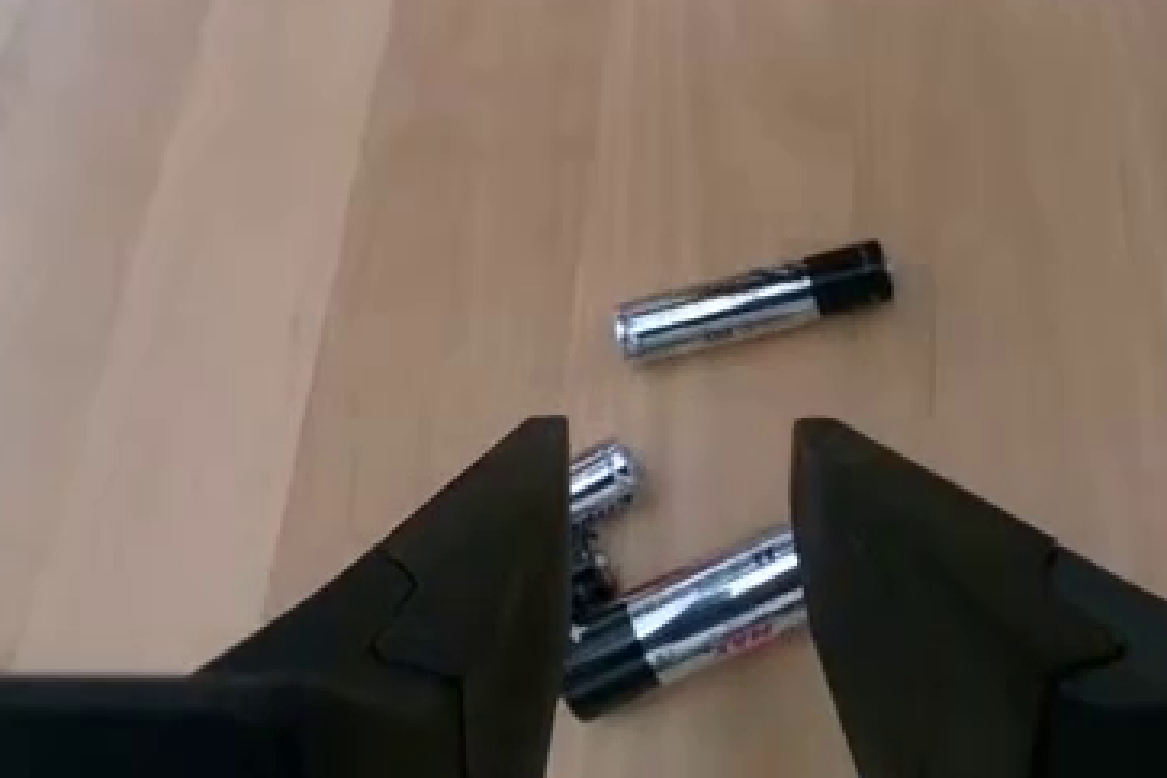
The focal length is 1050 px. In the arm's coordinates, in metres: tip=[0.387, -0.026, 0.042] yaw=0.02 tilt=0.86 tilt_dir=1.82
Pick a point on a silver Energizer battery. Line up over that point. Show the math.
Silver Energizer battery: pixel (718, 609)
Going straight down, the gripper lands at: (751, 557)
Gap right in the image ≈ -0.005 m
Gap up in the image ≈ -0.007 m
Image right, in the arm's axes = (cos(yaw), sin(yaw)) = (cos(0.02), sin(0.02)) = (1.000, 0.020)
Image up, in the arm's axes = (-sin(yaw), cos(yaw)) = (-0.020, 1.000)
Move = gap right × image right + gap up × image up = -0.005 × (1.000, 0.020) + (-0.007) × (-0.020, 1.000) = (-0.005, -0.007) m
New position = tip + move = (0.387, -0.026) + (-0.005, -0.007) = (0.382, -0.033) m
Distance to move = √((-0.005)² + (-0.007)²) = 0.009 m
Lined up already (within 0.02 m)? 0.009 < 0.02, so yes
